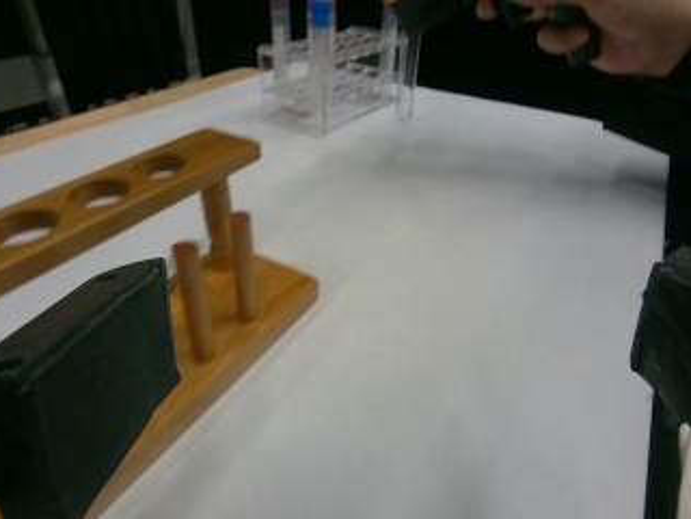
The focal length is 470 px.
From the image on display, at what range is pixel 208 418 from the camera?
0.200 metres

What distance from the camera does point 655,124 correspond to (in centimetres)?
39.0

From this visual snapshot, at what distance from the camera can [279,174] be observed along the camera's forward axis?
39.3 cm

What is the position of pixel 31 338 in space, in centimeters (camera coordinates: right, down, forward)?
(-4.2, 1.1, 6.4)

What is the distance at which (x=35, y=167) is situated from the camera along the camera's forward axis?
38.7 cm

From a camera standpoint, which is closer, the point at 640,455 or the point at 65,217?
the point at 65,217

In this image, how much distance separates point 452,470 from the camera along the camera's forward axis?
0.183 m

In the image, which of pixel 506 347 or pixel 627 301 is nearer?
pixel 506 347

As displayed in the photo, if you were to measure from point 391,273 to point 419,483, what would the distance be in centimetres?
13.3

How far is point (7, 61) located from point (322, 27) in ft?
5.174

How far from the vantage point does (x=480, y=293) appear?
0.273 metres

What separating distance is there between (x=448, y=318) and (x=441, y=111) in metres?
0.352

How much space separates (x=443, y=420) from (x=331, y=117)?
13.74 inches

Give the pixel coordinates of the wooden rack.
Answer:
(119, 195)

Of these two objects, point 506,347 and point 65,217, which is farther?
point 506,347

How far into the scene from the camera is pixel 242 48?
4.532 feet

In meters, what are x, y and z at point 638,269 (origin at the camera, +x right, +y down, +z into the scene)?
(0.189, 0.006, 0.296)

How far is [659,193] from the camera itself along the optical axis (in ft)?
1.268
